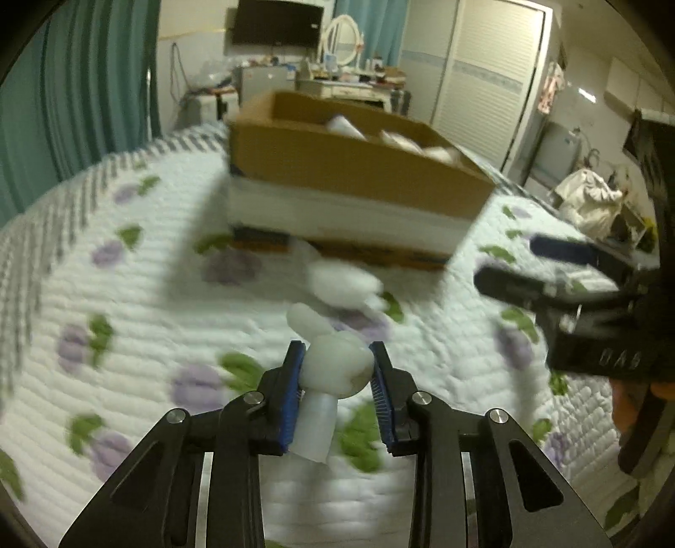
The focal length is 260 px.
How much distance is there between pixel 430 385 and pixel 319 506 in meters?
0.10

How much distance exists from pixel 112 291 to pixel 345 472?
227mm

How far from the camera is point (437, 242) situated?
0.22 m

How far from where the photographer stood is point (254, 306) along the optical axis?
189mm

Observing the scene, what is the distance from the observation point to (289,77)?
136.3 centimetres

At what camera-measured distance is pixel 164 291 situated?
0.589 ft

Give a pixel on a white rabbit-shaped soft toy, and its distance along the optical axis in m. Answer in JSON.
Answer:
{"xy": [333, 363], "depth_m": 0.098}

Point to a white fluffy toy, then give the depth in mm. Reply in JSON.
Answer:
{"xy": [342, 283], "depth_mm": 182}

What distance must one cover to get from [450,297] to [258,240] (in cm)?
17.2

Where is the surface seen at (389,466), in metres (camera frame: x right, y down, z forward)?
(0.032, 0.105, 0.120)

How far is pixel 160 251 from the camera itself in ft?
0.66

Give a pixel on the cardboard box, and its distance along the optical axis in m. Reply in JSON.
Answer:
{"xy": [346, 169], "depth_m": 0.163}

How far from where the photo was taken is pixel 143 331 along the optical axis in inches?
6.18

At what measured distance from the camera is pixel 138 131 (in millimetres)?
1237

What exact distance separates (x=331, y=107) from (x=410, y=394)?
0.33m

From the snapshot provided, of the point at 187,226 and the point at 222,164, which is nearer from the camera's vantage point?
the point at 187,226

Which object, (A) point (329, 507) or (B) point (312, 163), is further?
(B) point (312, 163)

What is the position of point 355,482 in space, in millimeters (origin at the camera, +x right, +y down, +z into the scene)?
(12, 112, 115)

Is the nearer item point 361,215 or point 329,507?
point 329,507

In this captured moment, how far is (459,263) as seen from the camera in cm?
25.7
